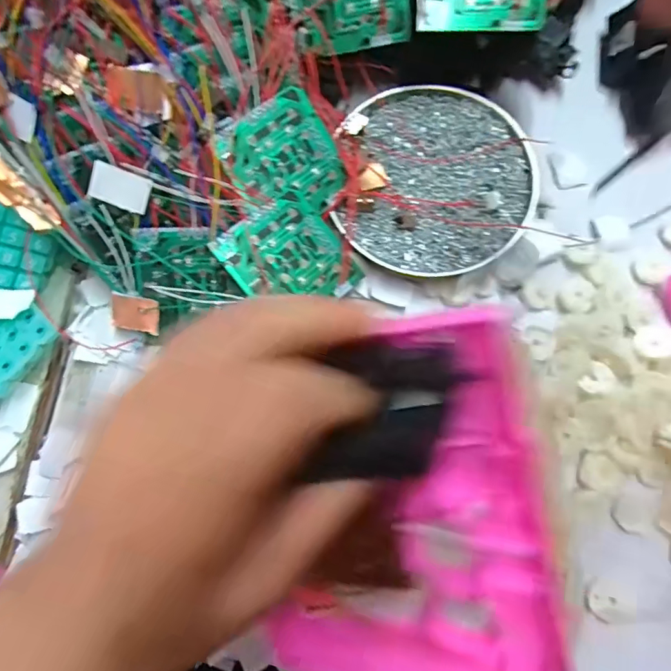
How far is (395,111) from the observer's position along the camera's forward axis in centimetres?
33.0

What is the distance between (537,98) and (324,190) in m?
0.186

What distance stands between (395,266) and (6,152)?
22.8 centimetres

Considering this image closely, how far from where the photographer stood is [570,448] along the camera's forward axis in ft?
0.959

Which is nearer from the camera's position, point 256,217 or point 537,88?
point 256,217

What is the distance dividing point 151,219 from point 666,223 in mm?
339

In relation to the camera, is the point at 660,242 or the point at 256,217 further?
the point at 660,242

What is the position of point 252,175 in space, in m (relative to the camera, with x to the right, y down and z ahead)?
(-0.050, -0.097, 0.290)

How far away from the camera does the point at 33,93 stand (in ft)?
0.811

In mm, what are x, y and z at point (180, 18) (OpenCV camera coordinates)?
(-86, -176, 266)

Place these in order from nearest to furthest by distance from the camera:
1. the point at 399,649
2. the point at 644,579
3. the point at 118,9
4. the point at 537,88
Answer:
the point at 399,649 < the point at 118,9 < the point at 644,579 < the point at 537,88

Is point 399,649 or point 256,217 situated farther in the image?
point 256,217

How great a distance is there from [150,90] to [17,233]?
0.385 feet

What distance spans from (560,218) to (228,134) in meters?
0.227

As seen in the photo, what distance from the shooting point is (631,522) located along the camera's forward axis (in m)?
0.283

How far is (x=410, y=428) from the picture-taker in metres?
0.164

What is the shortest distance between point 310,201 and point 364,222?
0.040 meters

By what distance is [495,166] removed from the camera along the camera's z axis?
0.322 meters

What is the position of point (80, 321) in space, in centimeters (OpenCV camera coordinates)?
(-17.0, -0.9, 31.9)

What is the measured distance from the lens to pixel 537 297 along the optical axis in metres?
0.314

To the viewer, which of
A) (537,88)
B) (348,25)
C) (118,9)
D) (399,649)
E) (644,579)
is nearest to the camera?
(399,649)

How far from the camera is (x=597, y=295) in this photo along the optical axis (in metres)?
0.310

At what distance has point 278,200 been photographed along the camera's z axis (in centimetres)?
29.5
